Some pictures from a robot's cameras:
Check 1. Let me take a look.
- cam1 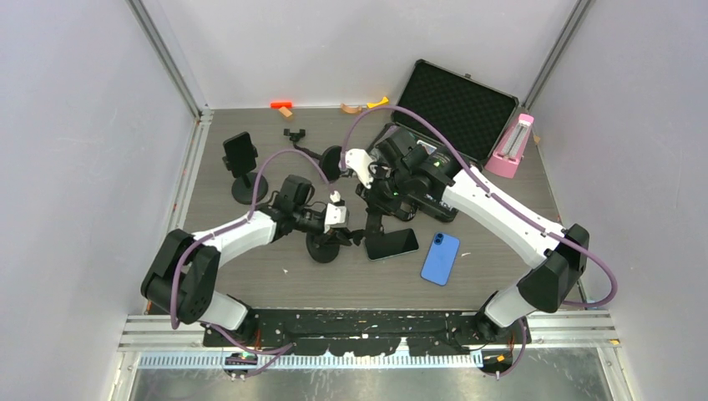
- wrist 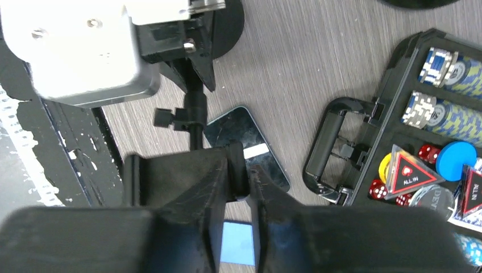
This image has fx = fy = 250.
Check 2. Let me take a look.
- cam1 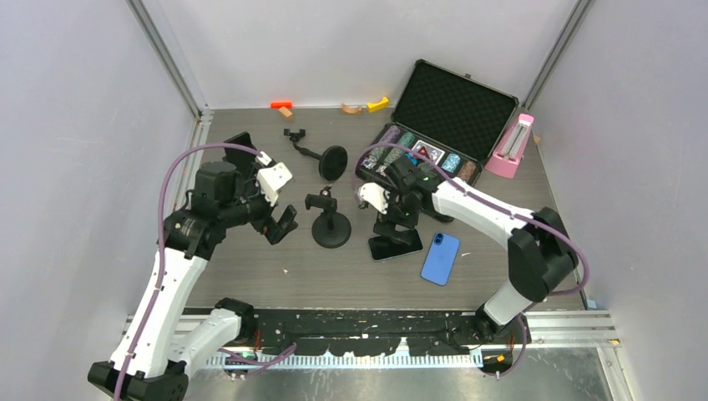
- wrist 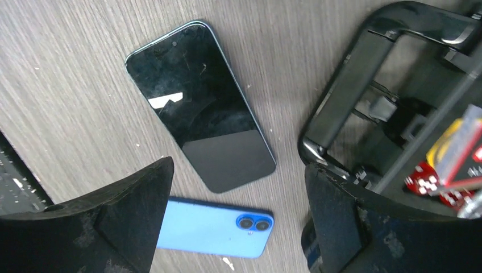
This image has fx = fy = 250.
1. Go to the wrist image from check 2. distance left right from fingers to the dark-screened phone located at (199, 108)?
left by 32 mm
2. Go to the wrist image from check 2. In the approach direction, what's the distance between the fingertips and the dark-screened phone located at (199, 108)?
about 64 mm
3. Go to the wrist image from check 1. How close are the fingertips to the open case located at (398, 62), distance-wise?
about 274 mm
